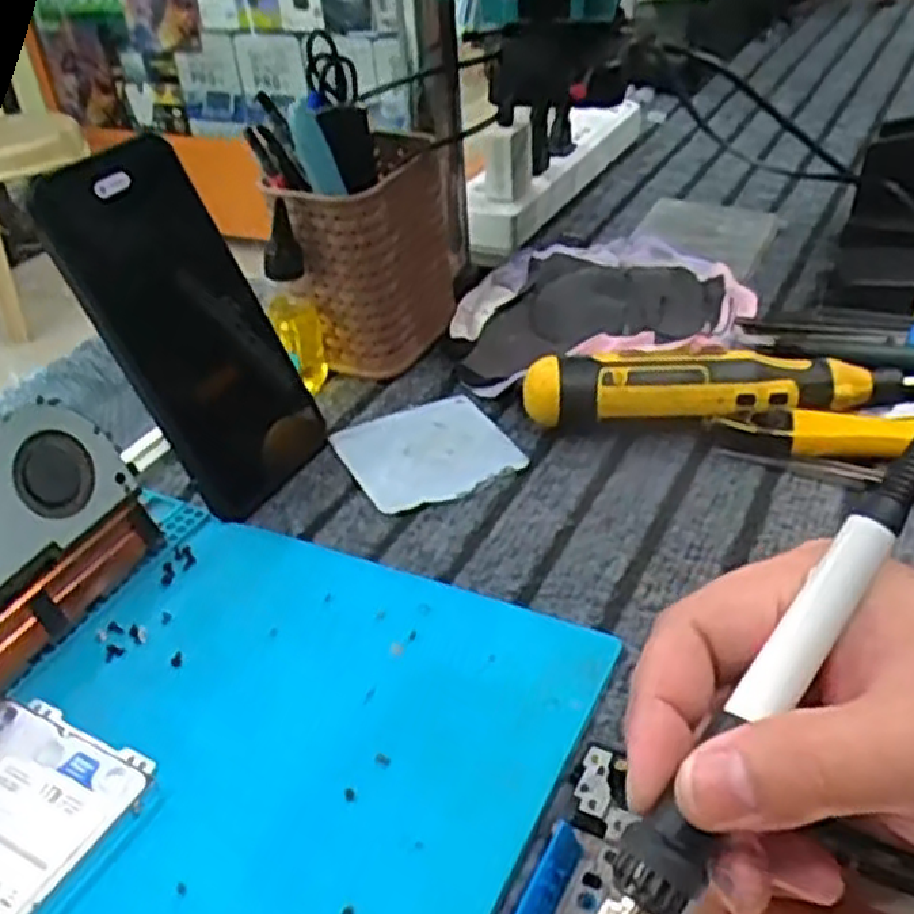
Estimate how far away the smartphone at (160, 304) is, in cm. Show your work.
Edges: (80, 160), (272, 496)
True size across the line of sight ≈ 17.5 cm
Apparent size = √((272 - 80)² + (496 - 160)²) = 387 px
Focal length ≈ 970 px
Distance from the camera = focal length · true size / apparent size = 970 · 17.5 / 387 = 43.9 cm
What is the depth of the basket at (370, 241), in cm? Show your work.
Edges: (373, 132), (433, 344)
True size across the line of sight ≈ 12.3 cm
Apparent size = √((433 - 373)² + (344 - 132)²) = 220 px
Distance from the camera = focal length · true size / apparent size = 970 · 12.3 / 220 = 54.2 cm
